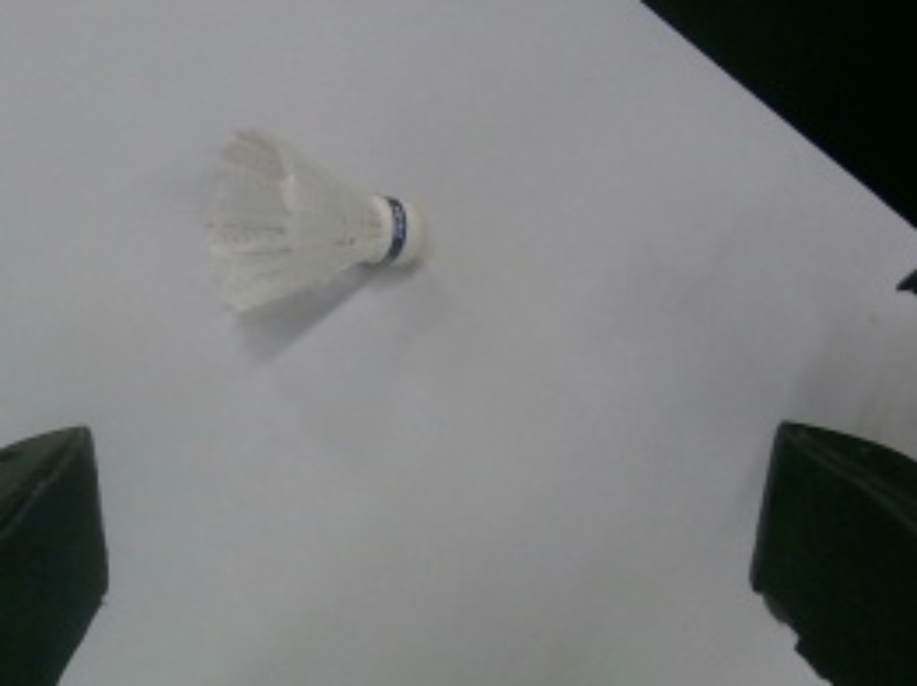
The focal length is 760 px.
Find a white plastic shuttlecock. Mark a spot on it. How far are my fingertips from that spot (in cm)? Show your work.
Where the fingertips would meet: at (418, 463), depth ≈ 11.4 cm
White plastic shuttlecock: at (299, 229), depth ≈ 24.4 cm
Ahead = object depth - fingertip depth = 24.4 - 11.4 = 13.0 cm
Right of the fingertips ≈ -2.7 cm
Down from the fingertips ≈ -6.7 cm
Distance = √(ahead² + right² + down²) = √(13.0² + (-2.7)² + (-6.7)²) = 14.9 cm
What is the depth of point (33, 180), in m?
0.28
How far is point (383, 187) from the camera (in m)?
0.32
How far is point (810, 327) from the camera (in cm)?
35.6
